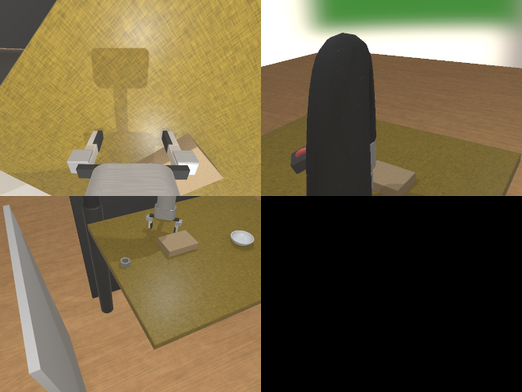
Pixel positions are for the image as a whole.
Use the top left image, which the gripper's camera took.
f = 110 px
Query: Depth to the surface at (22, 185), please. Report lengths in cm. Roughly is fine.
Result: 38cm
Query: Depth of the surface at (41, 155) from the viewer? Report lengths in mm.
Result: 191mm
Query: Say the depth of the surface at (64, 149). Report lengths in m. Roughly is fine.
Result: 0.18m
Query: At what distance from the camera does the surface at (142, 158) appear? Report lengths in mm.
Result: 191mm
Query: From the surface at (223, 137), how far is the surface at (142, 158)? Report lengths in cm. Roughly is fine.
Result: 14cm
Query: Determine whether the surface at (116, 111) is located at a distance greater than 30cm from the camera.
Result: No
